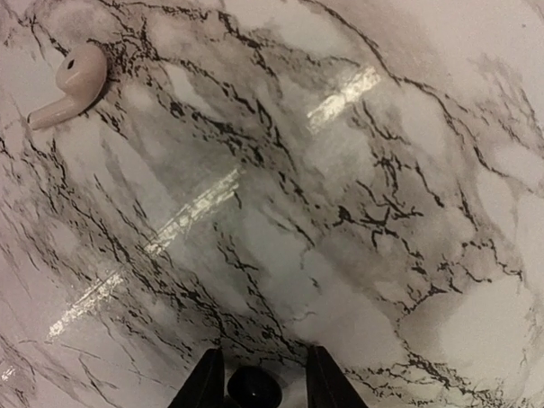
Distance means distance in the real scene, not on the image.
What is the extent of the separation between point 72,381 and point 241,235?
0.11 metres

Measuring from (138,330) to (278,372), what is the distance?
1.98 inches

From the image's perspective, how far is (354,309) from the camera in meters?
0.09

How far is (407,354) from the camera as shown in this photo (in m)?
0.09

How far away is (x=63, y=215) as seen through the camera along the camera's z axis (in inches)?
3.35

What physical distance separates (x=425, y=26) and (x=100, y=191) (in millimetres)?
108

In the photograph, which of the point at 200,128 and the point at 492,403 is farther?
the point at 492,403

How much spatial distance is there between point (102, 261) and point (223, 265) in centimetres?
4.0

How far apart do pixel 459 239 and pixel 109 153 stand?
0.11 m

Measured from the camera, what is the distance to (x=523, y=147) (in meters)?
0.08

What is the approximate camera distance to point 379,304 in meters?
0.09

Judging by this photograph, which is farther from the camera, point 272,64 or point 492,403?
point 492,403

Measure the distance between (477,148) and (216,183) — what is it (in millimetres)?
79

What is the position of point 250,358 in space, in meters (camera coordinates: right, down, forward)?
(-0.007, 0.051, 0.094)

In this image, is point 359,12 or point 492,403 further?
point 492,403

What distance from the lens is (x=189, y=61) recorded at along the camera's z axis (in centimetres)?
7.6

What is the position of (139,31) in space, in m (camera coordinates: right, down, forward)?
(-0.038, -0.050, 0.074)

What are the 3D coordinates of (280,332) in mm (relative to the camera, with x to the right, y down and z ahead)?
(3, 41, 92)

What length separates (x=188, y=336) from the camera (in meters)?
0.09

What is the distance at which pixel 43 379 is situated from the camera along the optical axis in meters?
0.10

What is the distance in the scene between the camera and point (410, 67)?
0.07 meters
